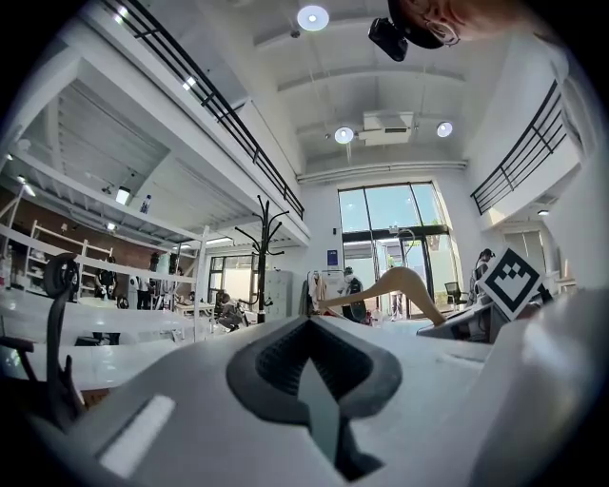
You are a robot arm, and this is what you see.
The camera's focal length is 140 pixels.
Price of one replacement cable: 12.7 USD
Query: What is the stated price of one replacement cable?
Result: 12.7 USD
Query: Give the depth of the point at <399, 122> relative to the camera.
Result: About 8.3 feet.
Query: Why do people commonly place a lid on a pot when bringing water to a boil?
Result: A lid traps heat and steam, so the water boils sooner.
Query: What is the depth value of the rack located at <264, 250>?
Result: About 2.9 feet.
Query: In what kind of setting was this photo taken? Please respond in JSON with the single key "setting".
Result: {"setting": "indoor open workspace with a high ceiling"}
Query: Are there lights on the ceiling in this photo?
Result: Yes, there are.
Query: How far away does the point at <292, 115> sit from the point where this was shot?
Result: About 10.6 feet.
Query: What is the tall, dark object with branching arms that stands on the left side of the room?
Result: It is a coat rack in the shape of a tree.
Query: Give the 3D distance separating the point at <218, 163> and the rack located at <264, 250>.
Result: About 4.1 feet.
